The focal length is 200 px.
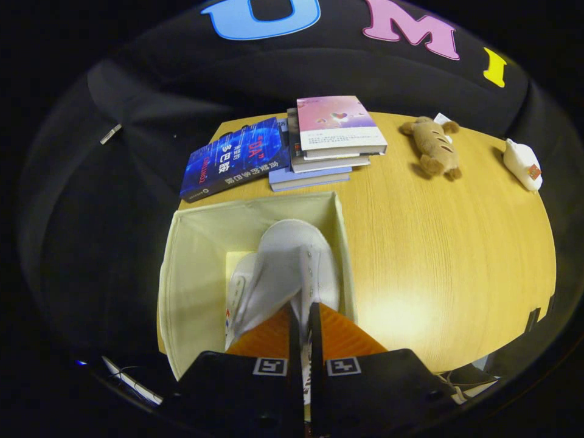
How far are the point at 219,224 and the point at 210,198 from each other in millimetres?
215

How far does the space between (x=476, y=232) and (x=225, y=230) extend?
0.488 meters

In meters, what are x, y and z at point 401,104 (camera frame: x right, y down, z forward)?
(0.365, -0.464, 0.502)

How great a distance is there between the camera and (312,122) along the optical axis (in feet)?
1.211

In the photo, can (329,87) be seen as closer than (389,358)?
No

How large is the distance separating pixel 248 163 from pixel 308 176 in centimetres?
12.2

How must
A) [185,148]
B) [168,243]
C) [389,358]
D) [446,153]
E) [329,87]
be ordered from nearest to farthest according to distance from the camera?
[389,358] → [168,243] → [446,153] → [329,87] → [185,148]

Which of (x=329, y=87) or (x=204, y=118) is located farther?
(x=204, y=118)

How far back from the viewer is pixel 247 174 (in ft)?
1.257

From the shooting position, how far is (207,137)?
722mm

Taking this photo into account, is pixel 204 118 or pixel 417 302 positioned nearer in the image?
pixel 417 302

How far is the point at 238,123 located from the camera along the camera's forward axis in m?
0.592

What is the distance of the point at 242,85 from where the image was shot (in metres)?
0.495

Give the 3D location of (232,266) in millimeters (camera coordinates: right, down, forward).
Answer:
(-107, 94, 333)

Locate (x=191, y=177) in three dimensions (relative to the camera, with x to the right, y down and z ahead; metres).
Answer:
(-0.238, -0.112, 0.420)

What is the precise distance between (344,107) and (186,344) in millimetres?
587

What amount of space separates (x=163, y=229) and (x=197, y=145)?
440 mm

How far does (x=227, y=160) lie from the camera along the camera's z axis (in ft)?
1.312

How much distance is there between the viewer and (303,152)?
13.38 inches

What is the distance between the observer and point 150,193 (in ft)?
2.230

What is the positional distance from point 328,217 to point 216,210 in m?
0.132

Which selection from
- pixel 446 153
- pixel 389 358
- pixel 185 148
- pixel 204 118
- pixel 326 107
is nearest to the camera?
pixel 389 358

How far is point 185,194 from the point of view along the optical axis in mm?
413
